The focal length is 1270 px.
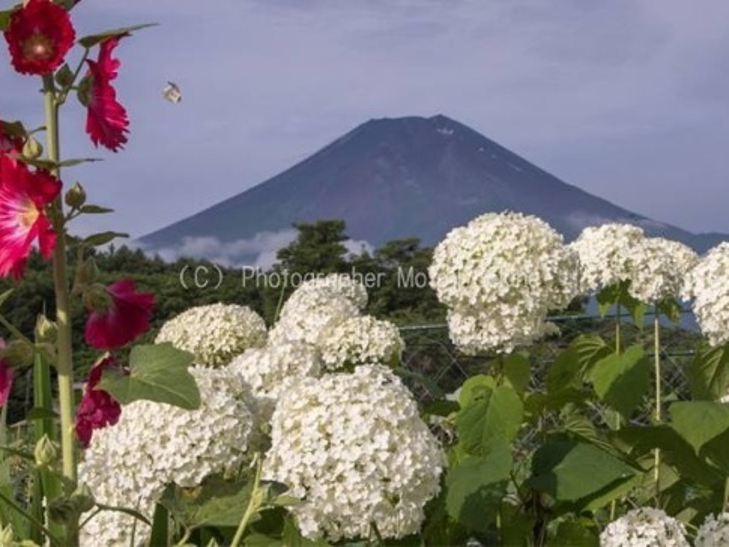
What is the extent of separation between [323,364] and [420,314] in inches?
481

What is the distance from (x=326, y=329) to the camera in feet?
11.6

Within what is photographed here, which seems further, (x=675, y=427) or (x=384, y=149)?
(x=384, y=149)

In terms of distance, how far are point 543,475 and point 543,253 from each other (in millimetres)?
705

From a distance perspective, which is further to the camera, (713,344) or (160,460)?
(713,344)

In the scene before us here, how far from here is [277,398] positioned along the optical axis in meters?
2.84

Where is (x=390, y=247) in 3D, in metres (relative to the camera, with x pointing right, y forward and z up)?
(0.34, 17.17, 0.36)

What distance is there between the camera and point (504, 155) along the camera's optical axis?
55.9m

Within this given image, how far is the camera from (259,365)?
3014mm

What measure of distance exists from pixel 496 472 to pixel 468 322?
68 centimetres

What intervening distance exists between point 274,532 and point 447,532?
47 cm

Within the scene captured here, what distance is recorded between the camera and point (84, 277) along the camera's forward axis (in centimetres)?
202

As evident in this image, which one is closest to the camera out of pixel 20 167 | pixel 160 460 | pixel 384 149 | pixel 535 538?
pixel 20 167

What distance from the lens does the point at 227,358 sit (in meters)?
3.60

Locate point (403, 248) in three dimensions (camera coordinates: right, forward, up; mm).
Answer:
(524, 17123, 334)

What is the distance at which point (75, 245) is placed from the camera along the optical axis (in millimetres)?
2011

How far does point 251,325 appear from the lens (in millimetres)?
3647

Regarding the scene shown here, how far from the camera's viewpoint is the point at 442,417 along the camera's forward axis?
11.1 feet

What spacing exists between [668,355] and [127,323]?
6.52 meters

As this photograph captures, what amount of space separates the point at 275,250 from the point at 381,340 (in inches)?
393

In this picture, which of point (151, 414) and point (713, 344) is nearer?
point (151, 414)

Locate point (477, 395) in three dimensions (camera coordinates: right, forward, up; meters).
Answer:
(0.26, 2.93, -0.28)

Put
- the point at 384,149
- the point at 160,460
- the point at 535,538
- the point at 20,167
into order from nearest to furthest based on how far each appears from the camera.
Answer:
the point at 20,167
the point at 160,460
the point at 535,538
the point at 384,149
